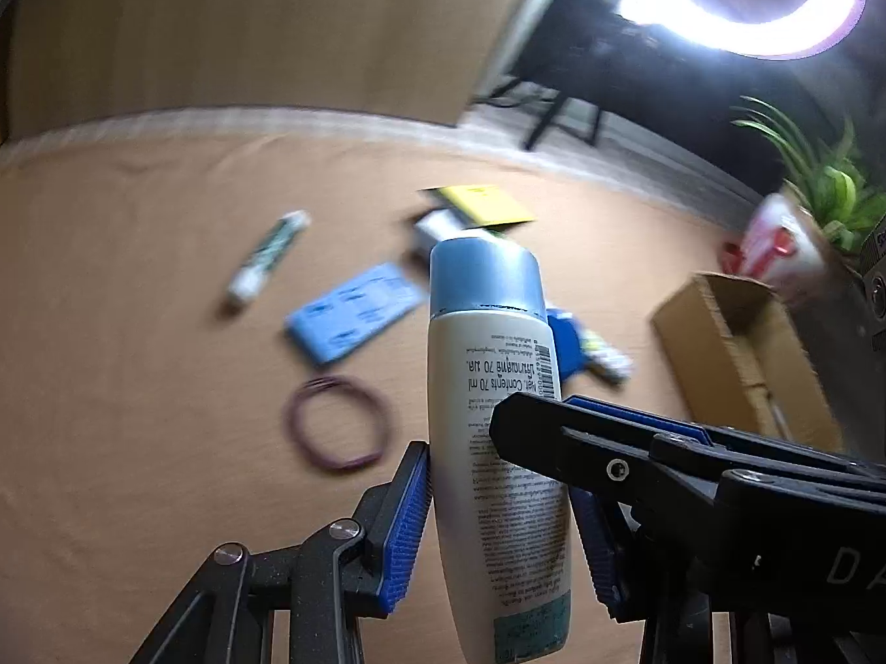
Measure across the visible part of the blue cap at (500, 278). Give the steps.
Real span: about 3.9 cm
Endpoints: (429, 275), (540, 280)
Apparent span = sqrt((540 - 429)^2 + (280 - 275)^2) = 111 px
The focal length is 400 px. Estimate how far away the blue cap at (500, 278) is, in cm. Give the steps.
Depth = focal length * real span / apparent span = 400 * 3.9 / 111 = 14.1 cm
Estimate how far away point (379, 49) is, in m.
0.28
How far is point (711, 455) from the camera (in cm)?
6.7
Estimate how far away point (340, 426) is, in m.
0.19
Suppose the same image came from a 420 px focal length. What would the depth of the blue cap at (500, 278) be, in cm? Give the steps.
Depth = focal length * real span / apparent span = 420 * 3.9 / 111 = 14.8 cm
